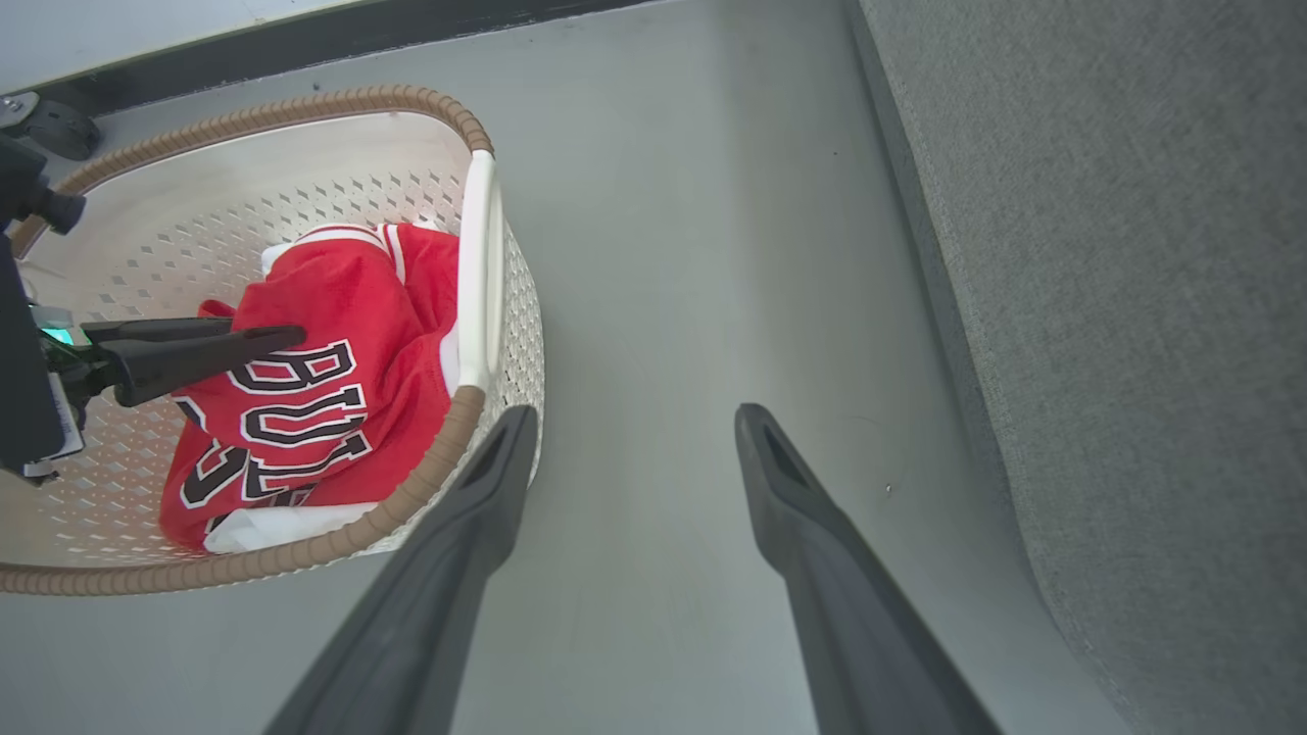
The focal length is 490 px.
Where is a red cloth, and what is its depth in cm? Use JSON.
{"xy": [315, 425], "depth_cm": 23.9}
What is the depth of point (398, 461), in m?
0.259
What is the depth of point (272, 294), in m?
0.252
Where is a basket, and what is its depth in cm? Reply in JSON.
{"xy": [365, 156], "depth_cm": 27.1}
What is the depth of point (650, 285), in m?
0.352
